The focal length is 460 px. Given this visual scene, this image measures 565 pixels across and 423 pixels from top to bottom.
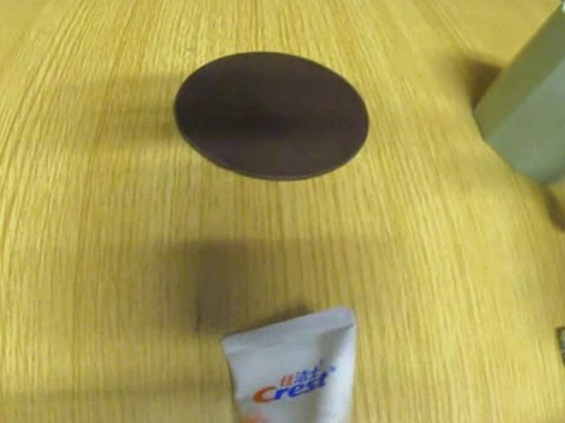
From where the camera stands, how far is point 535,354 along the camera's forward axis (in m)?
0.18

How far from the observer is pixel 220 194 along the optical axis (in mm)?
193

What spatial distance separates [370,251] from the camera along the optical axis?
0.620ft

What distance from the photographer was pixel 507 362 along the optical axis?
17.2 centimetres

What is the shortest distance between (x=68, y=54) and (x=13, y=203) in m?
0.12

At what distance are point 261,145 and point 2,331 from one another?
0.14m

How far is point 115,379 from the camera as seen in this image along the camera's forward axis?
144 mm

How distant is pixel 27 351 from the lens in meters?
0.14

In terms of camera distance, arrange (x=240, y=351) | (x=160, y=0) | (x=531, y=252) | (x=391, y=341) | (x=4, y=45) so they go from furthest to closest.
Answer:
(x=160, y=0) → (x=4, y=45) → (x=531, y=252) → (x=391, y=341) → (x=240, y=351)

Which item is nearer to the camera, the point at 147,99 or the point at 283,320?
the point at 283,320

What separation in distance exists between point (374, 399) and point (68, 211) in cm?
15.3

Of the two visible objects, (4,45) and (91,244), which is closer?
(91,244)

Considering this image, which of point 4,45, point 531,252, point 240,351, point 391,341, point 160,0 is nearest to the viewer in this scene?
point 240,351

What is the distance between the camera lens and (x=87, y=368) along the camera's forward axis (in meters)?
0.14

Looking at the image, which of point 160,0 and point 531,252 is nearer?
point 531,252

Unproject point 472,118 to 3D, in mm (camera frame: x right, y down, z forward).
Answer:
(111, -69, 253)

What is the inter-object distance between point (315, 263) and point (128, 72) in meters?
0.16

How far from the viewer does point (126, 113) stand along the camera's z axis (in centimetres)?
21.3

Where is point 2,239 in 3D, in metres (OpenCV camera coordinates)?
(-0.119, 0.006, 0.167)

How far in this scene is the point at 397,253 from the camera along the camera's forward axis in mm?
191

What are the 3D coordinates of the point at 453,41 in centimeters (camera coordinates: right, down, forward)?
(12.3, -15.2, 30.3)

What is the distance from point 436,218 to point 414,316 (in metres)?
0.06

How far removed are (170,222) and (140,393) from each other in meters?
0.08
